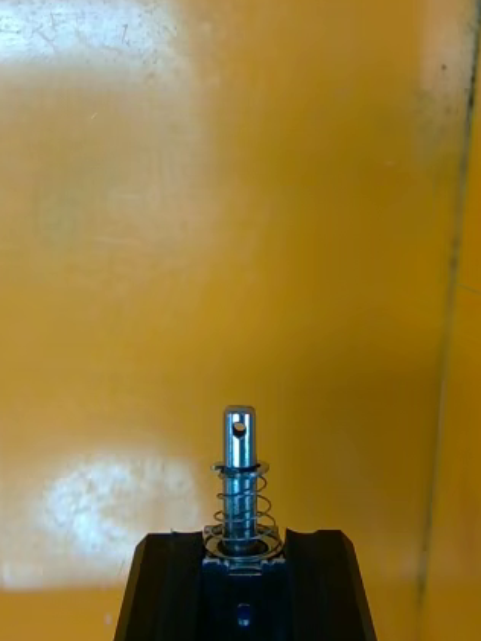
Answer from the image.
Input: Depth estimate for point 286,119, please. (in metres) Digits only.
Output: 0.173
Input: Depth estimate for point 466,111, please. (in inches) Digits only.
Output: 6.8
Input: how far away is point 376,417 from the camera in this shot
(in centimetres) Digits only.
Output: 20.5
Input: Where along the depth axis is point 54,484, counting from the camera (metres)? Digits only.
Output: 0.211
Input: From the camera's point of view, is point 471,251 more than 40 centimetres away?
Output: No
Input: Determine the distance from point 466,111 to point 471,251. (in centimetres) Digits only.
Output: 4.2
